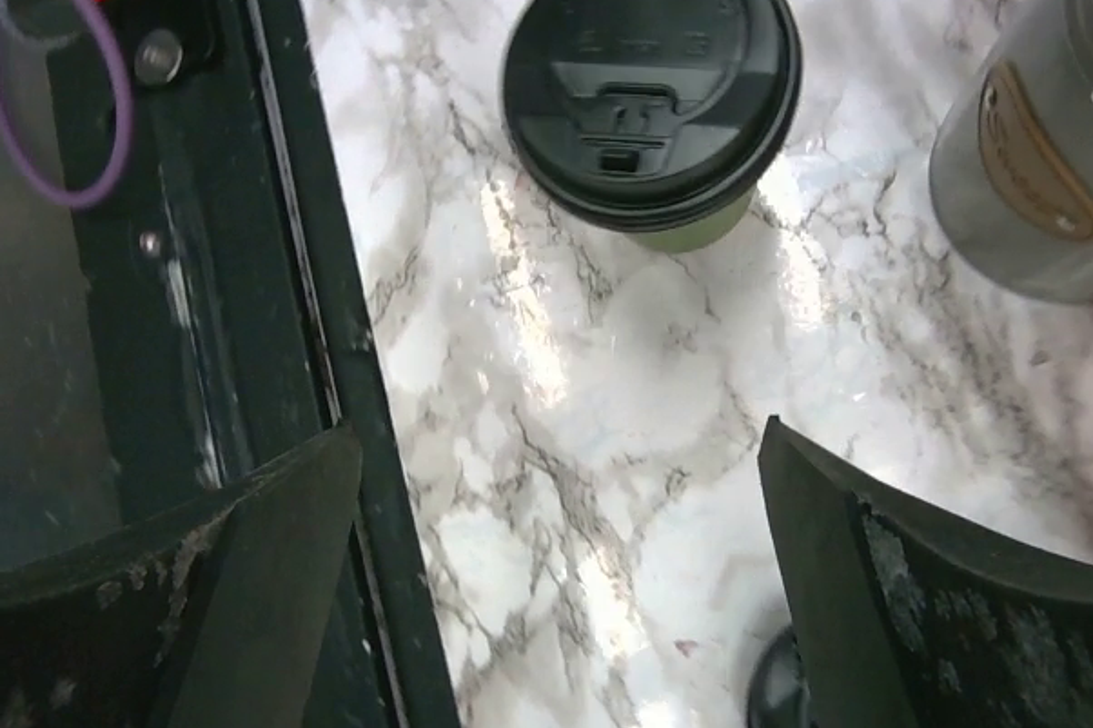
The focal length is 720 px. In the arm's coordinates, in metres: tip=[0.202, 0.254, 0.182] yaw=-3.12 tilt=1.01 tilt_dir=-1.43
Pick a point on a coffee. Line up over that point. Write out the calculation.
Coffee: pixel (649, 77)
Spot straight below the gripper: (646, 445)
Error right in the image ≈ 0.017 m
Error up in the image ≈ 0.103 m
Image right, in the arm's axes = (cos(yaw), sin(yaw)) = (cos(-3.12), sin(-3.12)) = (-1.000, -0.022)
Image up, in the arm's axes = (-sin(yaw), cos(yaw)) = (0.022, -1.000)
Move = error right × image right + error up × image up = 0.017 × (-1.000, -0.022) + 0.103 × (0.022, -1.000) = (-0.015, -0.103) m
Goal = tip + move = (0.202, 0.254) + (-0.015, -0.103) = (0.187, 0.151) m
Distance to move = √((-0.015)² + (-0.103)²) = 0.104 m
Lined up before moving (within 0.02 m)? 0.104 ≥ 0.02, so no
